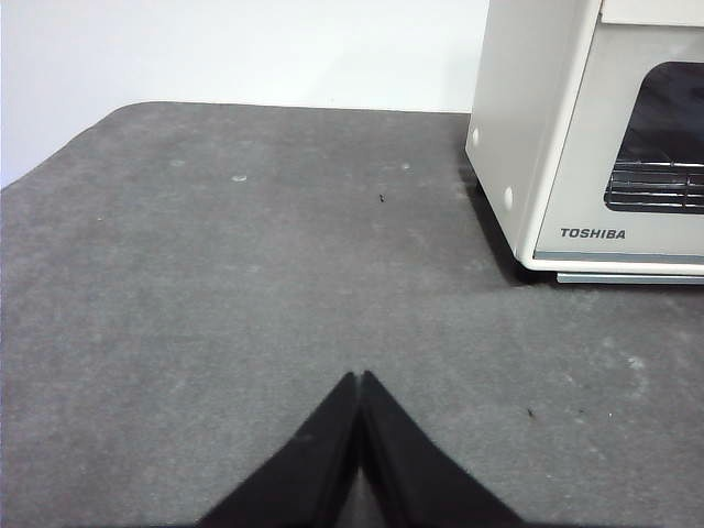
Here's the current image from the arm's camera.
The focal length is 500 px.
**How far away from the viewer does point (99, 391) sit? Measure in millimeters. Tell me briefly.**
From the viewpoint of this photo, point (99, 391) is 269 millimeters away.

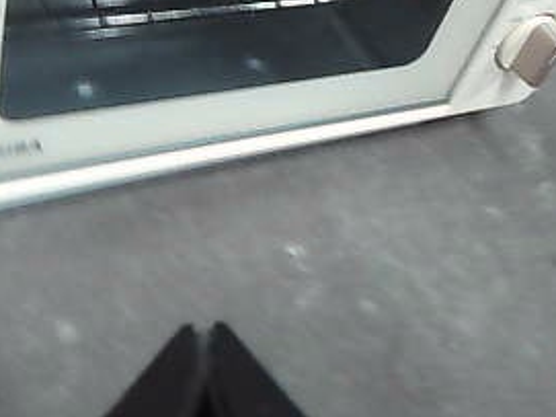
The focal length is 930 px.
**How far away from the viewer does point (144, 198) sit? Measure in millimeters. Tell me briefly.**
From the viewpoint of this photo, point (144, 198) is 468 millimeters away.

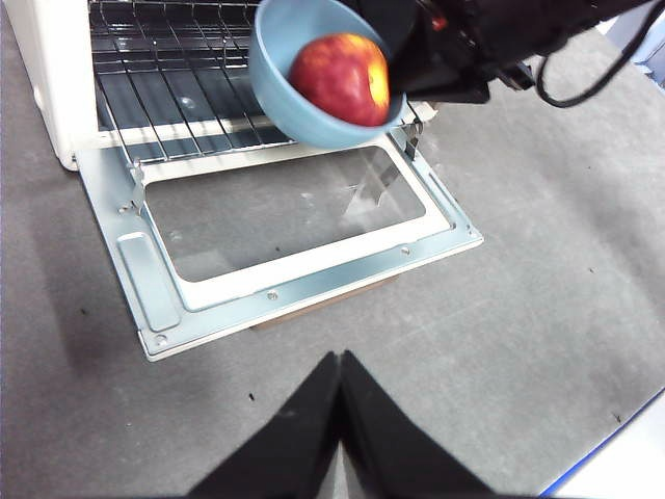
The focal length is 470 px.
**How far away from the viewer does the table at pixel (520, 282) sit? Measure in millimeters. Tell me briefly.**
From the viewpoint of this photo, the table at pixel (520, 282) is 476 millimeters away.

